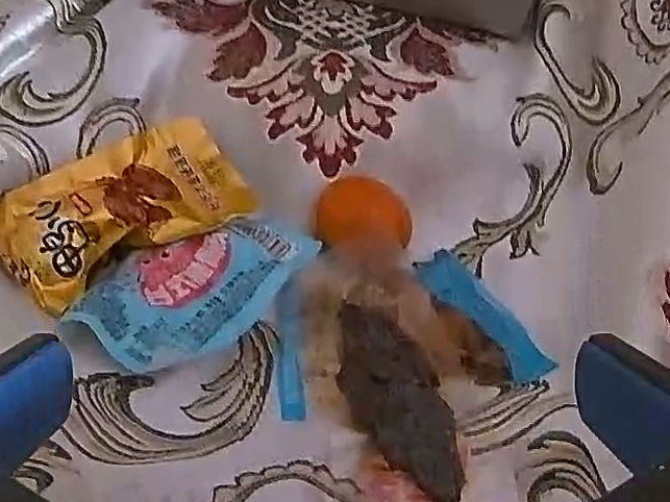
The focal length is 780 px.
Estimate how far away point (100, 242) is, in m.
0.282
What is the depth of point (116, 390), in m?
0.231
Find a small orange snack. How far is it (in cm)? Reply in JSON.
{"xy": [357, 208], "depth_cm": 29.6}
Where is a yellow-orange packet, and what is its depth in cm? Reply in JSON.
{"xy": [160, 184], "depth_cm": 30.8}
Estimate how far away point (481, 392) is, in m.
0.236
